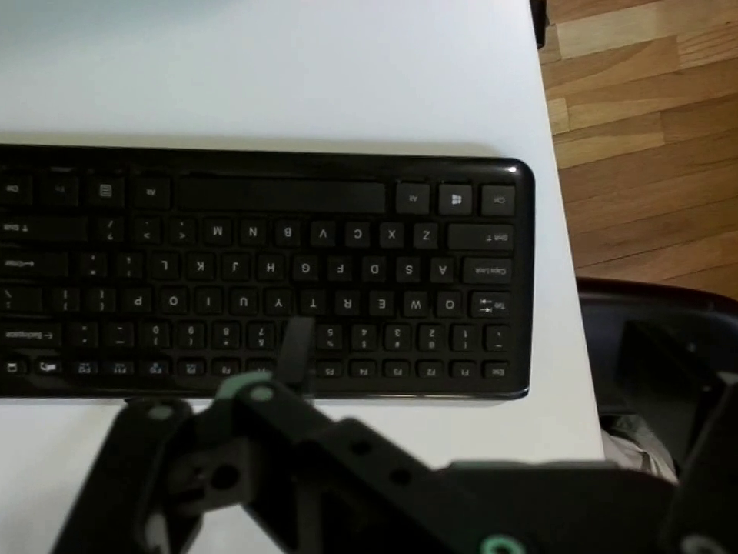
[INFO] sensor-to-surface at <79, 338> distance (centimeters): 30.4
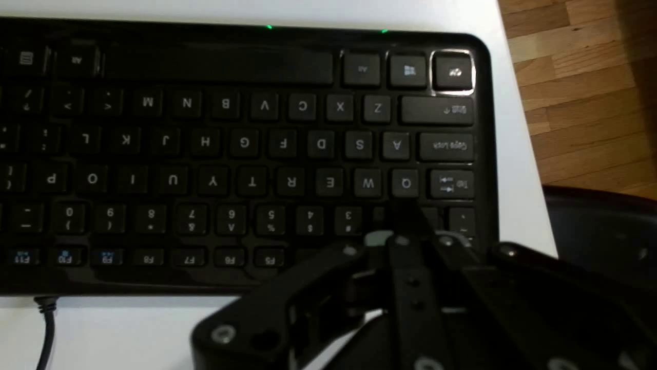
[INFO] sensor-to-surface at <416, 238> distance (centimeters): 13.1
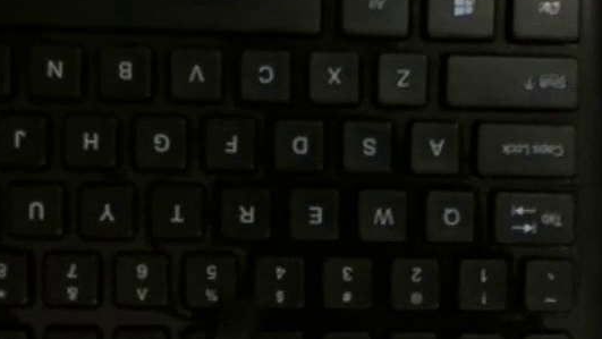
[INFO] sensor-to-surface at <117, 234> distance (centimeters): 22.9
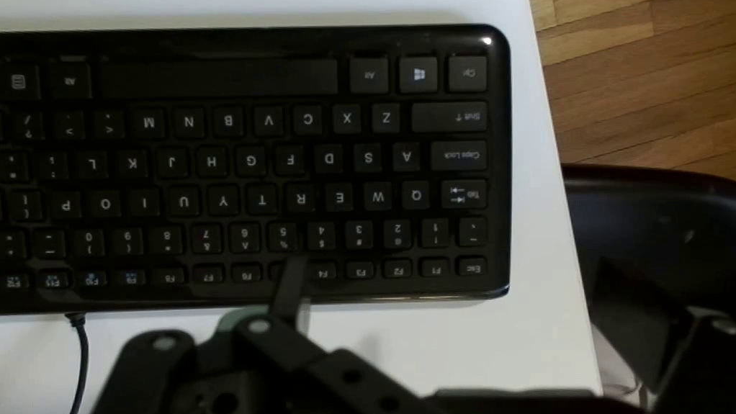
[INFO] sensor-to-surface at <317, 162> distance (centimeters): 25.8
